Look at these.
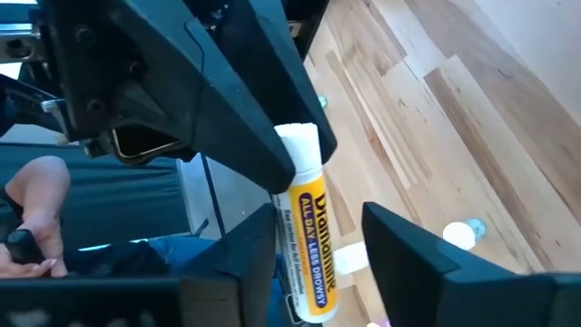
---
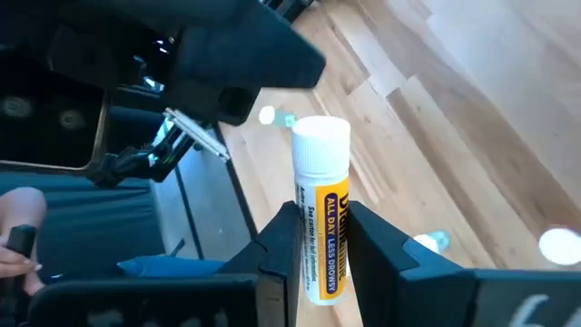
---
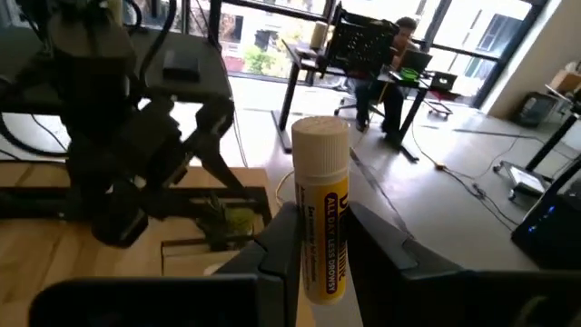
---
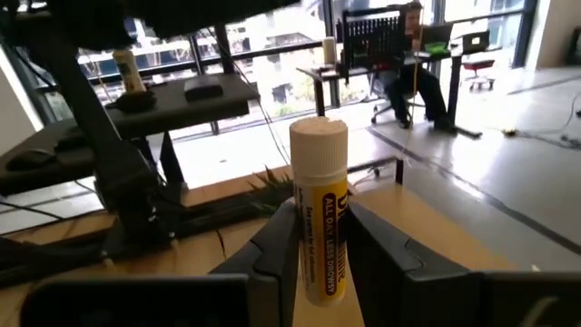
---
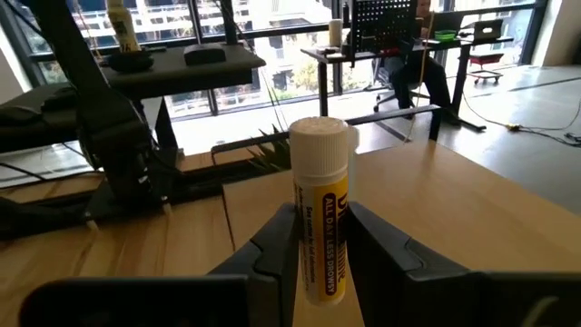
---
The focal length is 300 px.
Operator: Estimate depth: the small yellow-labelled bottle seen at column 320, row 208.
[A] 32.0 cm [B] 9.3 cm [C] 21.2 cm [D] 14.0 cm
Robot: B
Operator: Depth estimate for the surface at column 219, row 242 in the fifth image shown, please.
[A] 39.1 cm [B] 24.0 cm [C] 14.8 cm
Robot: A
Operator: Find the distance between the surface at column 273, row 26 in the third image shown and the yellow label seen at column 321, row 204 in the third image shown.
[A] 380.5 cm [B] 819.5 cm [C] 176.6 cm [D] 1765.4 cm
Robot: A
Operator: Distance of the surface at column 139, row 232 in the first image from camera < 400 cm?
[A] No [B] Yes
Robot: B
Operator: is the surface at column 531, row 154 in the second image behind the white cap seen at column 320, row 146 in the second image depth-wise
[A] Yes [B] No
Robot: A
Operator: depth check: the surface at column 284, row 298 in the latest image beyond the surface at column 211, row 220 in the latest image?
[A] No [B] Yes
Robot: A
